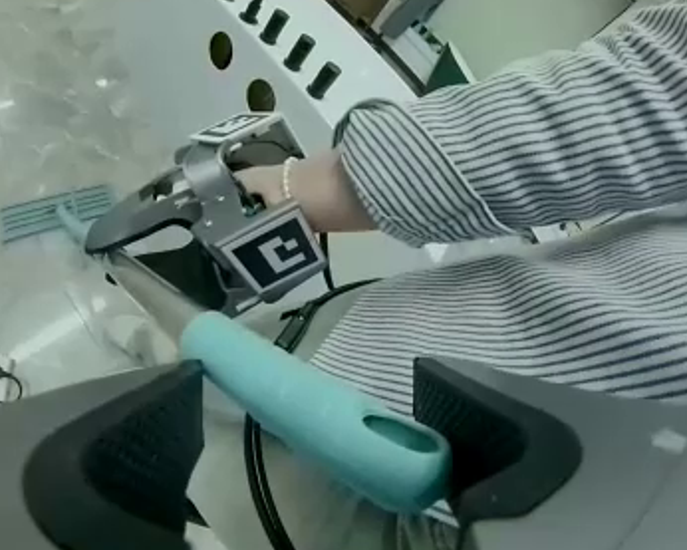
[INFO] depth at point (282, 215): 167 mm.
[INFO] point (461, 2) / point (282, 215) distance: 3779 mm.
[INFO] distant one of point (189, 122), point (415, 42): Point (415, 42).
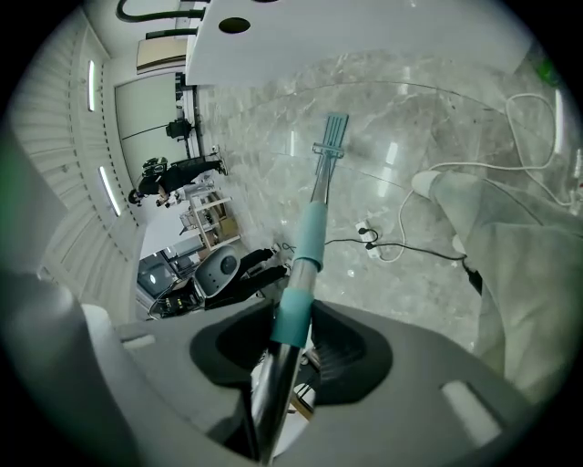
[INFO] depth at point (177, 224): 3960 mm.
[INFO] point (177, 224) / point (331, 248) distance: 5271 mm.
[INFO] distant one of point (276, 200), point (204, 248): Point (204, 248).
